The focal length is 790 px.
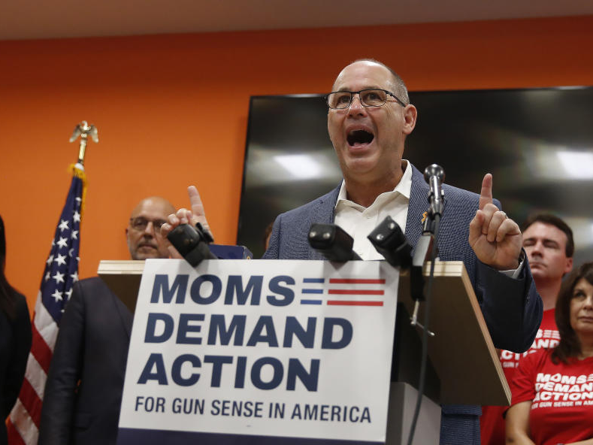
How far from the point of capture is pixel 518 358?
333cm

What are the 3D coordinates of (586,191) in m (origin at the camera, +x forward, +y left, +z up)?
(4.04, -1.47, 0.16)

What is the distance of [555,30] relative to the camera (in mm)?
4463

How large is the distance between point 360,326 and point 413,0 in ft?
11.6

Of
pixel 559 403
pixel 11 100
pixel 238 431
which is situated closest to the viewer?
pixel 238 431

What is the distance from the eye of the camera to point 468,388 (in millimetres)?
1550

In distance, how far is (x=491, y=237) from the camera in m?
1.47

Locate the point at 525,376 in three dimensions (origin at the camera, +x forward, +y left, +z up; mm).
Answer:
(3199, -924, -623)

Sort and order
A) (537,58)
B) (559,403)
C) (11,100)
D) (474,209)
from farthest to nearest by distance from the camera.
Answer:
(11,100) > (537,58) > (559,403) > (474,209)

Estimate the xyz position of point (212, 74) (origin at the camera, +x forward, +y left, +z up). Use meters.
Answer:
(4.96, 0.53, 0.94)

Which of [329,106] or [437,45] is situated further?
[437,45]

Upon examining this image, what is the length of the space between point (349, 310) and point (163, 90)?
13.0 ft

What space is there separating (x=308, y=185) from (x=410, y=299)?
3169 millimetres

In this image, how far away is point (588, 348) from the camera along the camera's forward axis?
3.21 metres

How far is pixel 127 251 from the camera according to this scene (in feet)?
15.6

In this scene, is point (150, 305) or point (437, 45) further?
point (437, 45)

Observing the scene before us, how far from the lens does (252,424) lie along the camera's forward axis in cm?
127

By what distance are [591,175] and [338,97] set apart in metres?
2.33

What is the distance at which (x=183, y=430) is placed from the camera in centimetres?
130

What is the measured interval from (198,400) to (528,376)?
2.21m

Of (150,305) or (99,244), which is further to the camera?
(99,244)

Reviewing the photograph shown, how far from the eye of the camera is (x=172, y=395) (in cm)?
132

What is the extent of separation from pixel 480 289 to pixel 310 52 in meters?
3.36
